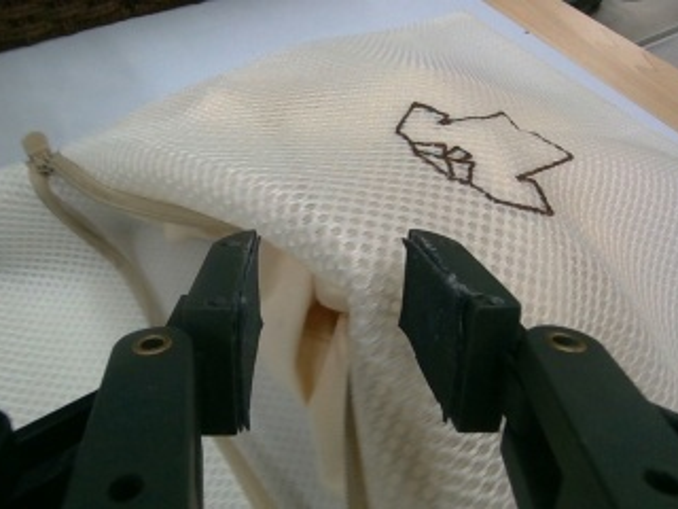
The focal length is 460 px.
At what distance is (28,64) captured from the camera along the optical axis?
0.306m

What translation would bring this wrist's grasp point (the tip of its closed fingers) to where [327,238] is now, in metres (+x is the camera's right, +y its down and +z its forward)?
(-0.004, -0.010, 0.002)

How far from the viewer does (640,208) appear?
0.232 meters

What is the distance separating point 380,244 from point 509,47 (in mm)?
271

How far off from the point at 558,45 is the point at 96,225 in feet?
1.259

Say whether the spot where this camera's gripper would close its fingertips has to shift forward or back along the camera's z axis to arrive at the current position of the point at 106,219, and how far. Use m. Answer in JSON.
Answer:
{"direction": "forward", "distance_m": 0.083}

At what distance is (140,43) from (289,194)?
0.905ft

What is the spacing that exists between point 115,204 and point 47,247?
59 millimetres

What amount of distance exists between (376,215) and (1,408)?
17.0 centimetres

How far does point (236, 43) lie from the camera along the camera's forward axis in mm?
330

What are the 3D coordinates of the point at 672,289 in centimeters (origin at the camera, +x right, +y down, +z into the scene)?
(15.4, 1.6, 22.3)

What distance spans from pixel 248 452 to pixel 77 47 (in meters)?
0.311

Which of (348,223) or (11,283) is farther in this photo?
(11,283)

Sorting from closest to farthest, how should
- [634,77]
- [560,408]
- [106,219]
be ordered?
1. [560,408]
2. [106,219]
3. [634,77]

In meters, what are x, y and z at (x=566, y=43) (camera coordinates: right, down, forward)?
(0.189, -0.176, 0.395)

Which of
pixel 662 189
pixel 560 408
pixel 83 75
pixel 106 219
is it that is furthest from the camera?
pixel 83 75

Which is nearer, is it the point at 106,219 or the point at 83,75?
the point at 106,219

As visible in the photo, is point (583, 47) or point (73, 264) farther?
point (583, 47)

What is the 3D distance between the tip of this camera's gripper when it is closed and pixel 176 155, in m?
0.076

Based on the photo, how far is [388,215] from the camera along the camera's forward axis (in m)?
0.130

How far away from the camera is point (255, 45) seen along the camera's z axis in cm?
33.0

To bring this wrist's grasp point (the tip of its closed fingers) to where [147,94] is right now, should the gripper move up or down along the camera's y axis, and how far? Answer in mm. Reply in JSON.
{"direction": "up", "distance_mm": 112}

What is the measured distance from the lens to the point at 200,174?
13.8 centimetres

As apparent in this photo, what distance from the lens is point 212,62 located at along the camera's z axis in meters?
0.317

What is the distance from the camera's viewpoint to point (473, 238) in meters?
0.139

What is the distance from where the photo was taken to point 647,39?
1.598 meters

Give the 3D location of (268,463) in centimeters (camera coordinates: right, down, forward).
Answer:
(-2.6, 7.7, 16.7)
